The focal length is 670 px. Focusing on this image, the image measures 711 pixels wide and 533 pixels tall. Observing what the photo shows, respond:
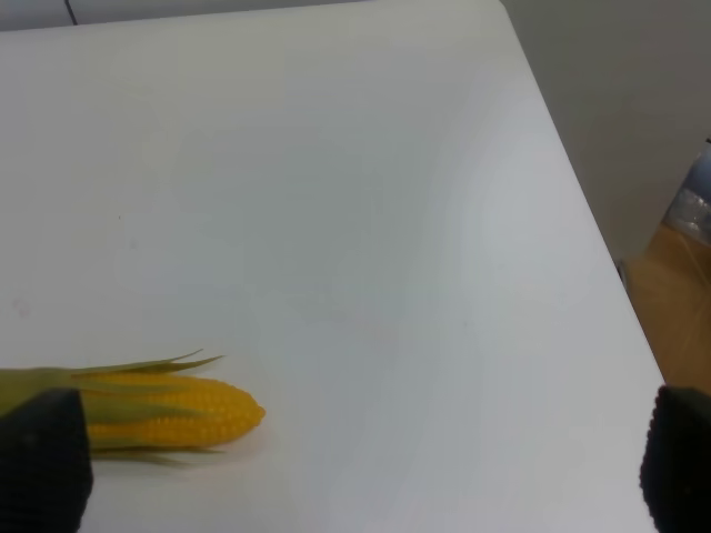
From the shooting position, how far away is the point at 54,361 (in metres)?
0.400

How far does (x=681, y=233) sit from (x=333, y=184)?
933mm

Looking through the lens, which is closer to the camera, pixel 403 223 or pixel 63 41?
pixel 403 223

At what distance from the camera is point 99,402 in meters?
0.368

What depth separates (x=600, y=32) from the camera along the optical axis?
71.4 centimetres

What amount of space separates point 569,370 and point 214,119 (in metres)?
0.323

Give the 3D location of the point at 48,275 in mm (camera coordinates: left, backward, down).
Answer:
(199, -441, 3)

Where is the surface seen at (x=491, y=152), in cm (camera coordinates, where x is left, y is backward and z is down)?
(-9.8, -47.5, -8.4)

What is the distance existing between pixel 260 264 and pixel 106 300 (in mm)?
99

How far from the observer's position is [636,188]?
3.148 feet

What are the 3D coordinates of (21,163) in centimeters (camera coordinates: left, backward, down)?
(24.9, -51.0, -8.1)

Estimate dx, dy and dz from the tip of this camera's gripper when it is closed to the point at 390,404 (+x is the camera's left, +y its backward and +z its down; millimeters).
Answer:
(-16, -246, 43)

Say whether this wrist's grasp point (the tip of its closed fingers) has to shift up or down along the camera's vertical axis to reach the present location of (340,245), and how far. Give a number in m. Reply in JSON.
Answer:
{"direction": "up", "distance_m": 0.047}

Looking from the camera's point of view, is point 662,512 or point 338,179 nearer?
point 662,512

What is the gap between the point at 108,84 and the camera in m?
0.561

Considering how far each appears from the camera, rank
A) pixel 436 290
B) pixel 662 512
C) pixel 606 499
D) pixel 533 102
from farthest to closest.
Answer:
pixel 533 102 > pixel 436 290 > pixel 606 499 > pixel 662 512

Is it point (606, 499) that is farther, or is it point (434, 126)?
point (434, 126)

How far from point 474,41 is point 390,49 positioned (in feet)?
0.226

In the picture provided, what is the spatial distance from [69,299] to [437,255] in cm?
23.5

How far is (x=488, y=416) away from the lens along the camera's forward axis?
0.357 m

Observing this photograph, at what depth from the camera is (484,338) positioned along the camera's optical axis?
0.386 meters

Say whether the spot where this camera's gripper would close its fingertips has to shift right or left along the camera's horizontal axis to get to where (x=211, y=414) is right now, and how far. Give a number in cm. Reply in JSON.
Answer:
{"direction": "left", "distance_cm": 7.9}

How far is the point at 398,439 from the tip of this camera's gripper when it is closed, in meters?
0.242

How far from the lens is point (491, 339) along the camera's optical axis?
1.264 ft

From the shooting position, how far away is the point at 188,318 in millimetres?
412

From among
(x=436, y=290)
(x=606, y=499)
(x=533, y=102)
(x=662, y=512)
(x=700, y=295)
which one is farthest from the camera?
(x=700, y=295)

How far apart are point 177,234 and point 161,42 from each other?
227 mm
